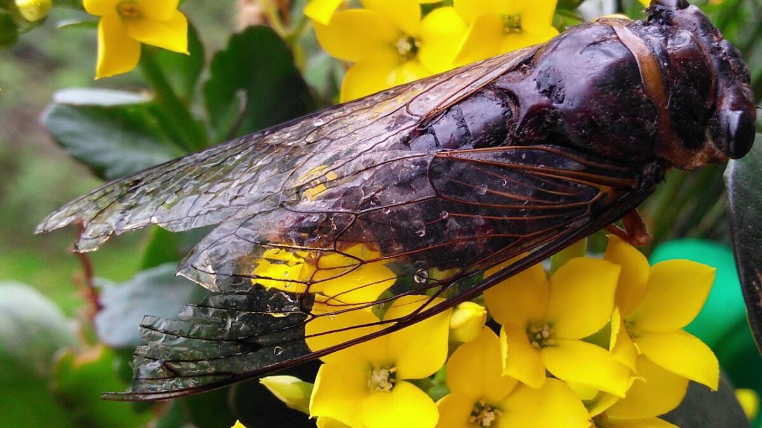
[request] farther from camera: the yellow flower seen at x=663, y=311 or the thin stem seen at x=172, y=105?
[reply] The thin stem is the more distant one.
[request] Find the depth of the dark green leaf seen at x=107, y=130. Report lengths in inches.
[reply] The dark green leaf seen at x=107, y=130 sits about 4.8 in away.
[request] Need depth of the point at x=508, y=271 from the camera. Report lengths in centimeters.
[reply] About 8.6 cm.
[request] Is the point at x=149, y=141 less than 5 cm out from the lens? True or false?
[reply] false
